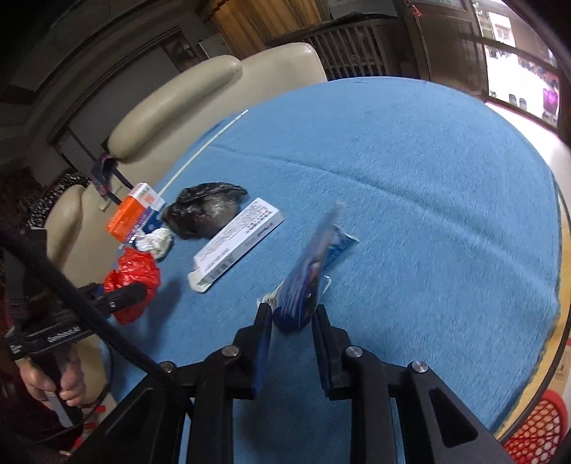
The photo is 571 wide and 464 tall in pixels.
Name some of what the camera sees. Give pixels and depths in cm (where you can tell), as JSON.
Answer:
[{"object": "red mesh basket", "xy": [535, 428]}, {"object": "blue snack wrapper", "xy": [314, 264], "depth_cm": 11.6}]

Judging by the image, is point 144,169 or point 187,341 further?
point 144,169

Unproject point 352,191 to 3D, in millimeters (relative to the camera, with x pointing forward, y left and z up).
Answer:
(214, -66, 62)

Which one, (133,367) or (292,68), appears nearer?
(133,367)

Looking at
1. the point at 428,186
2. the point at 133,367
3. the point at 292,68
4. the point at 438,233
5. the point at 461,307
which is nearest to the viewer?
the point at 461,307

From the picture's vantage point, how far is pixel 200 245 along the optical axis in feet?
0.890

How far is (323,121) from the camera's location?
0.341 meters

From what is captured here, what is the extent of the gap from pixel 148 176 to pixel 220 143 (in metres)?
0.289

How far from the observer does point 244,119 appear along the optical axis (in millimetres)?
548

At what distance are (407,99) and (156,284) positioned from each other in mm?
485

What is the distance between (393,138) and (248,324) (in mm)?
280

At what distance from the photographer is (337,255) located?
177mm

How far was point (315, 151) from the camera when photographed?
0.944ft

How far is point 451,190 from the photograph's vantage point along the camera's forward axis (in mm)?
164

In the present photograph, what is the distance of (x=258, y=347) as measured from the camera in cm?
8.0

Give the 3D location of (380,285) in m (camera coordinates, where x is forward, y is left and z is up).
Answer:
(0.150, -0.067, -0.025)

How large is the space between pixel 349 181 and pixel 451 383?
21.1cm

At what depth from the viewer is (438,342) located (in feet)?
0.356
